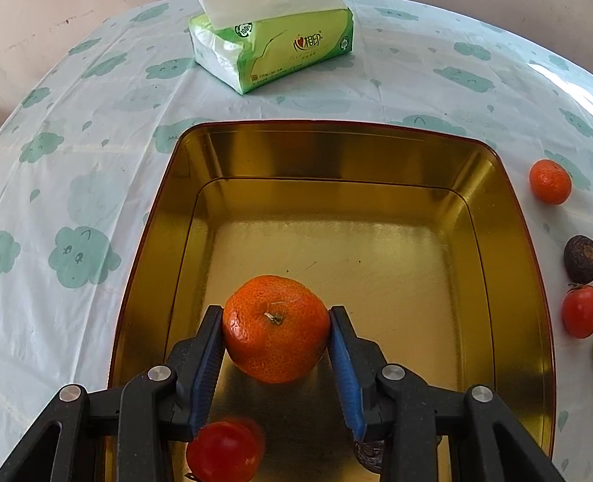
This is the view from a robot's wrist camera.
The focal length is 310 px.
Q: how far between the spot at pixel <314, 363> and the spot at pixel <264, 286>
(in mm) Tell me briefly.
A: Looks like 34 millimeters.
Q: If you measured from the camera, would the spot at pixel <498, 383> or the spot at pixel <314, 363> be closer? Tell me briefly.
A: It looks like the spot at pixel <314, 363> is nearer.
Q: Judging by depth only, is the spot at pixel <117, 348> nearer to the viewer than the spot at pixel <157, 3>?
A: Yep
